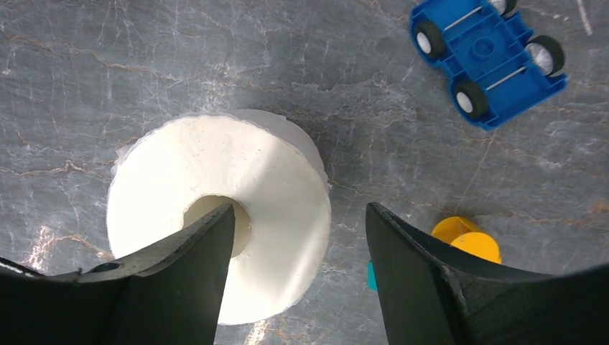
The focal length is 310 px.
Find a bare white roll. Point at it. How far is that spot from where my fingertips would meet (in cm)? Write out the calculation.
Where the fingertips would meet: pixel (300, 209), depth: about 14.9 cm
Bare white roll: pixel (240, 154), depth: about 14.3 cm
Forward = object depth - fingertip depth = 14.3 - 14.9 = -0.6 cm
Right of the fingertips: about -2.8 cm
Down from the fingertips: about -2.6 cm
Distance = sqrt(forward^2 + right^2 + down^2) = sqrt((-0.6)^2 + (-2.8)^2 + (-2.6)^2) = 3.9 cm
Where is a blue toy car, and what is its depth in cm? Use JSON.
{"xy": [500, 65], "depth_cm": 19.4}
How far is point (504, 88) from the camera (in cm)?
19.6
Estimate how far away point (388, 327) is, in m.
0.11
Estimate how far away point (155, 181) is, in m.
0.15
